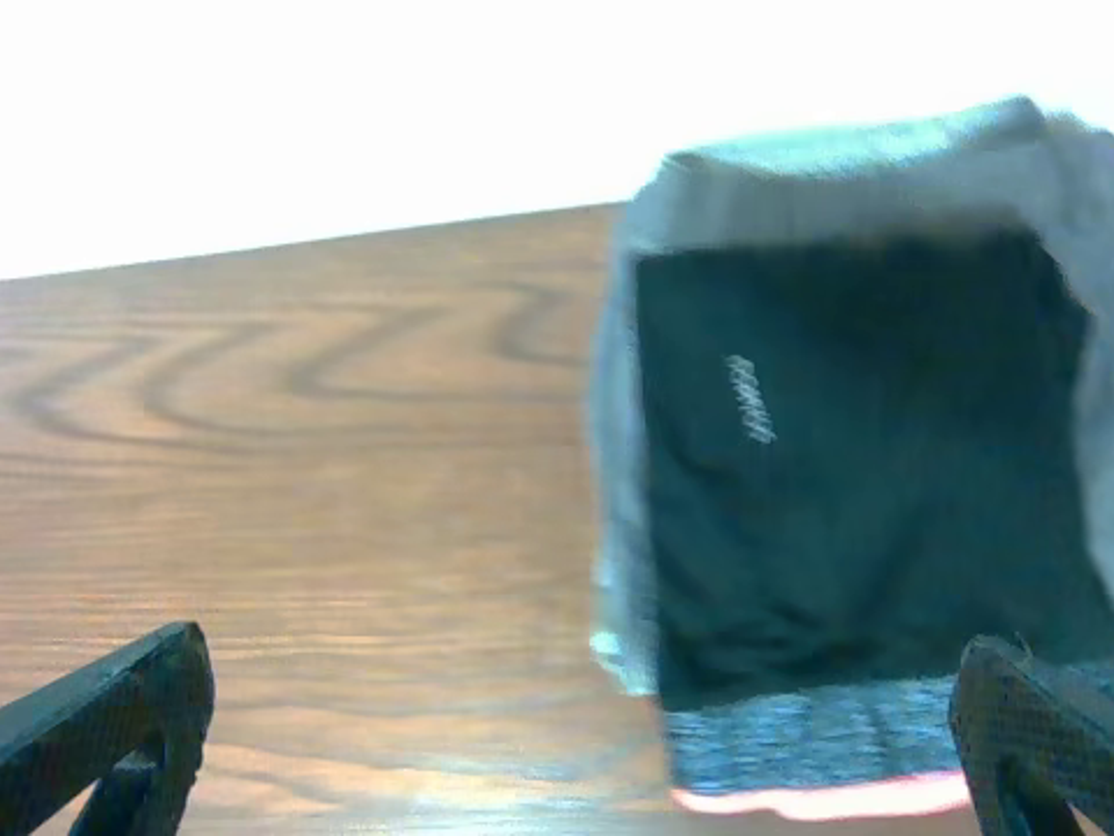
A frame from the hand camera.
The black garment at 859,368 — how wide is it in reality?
I'd put it at 17.8cm.

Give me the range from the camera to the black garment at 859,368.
I'd estimate 34.2cm.

